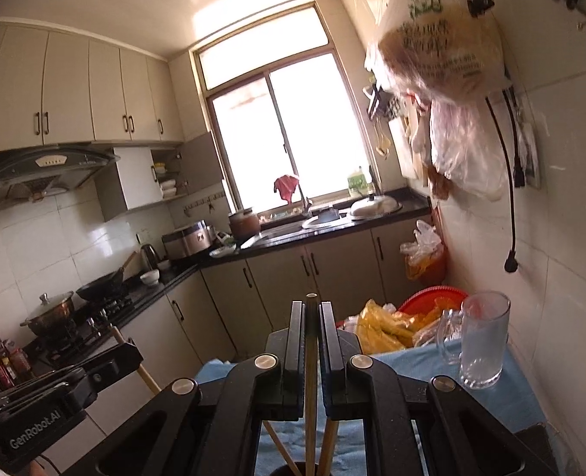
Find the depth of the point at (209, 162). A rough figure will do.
205 centimetres.
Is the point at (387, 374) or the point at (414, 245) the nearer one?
The point at (387, 374).
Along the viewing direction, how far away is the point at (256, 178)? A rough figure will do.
213 centimetres.
